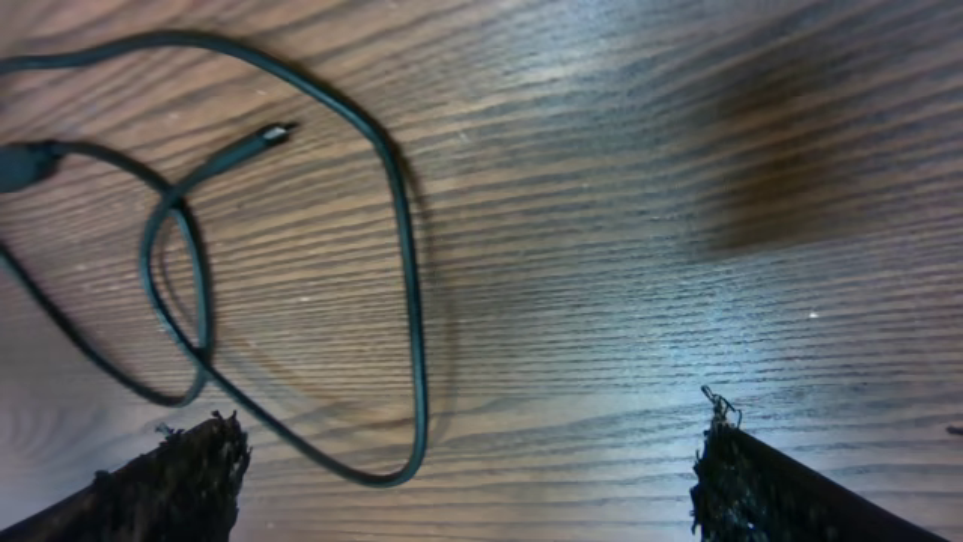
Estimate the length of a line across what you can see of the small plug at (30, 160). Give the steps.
Real span ≈ 1.7 cm
Opposite edges: (30, 144), (32, 185)
Span in the image = sqrt((32 - 30)^2 + (185 - 144)^2) = 41 px
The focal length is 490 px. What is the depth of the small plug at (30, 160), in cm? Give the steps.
Depth = focal length * real span / span in the image = 490 * 1.7 / 41 = 20.3 cm
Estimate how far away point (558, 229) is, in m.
0.133
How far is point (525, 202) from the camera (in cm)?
13.3
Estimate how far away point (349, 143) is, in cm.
14.5
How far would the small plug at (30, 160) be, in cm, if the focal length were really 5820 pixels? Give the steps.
Depth = focal length * real span / span in the image = 5820 * 1.7 / 41 = 241.3 cm
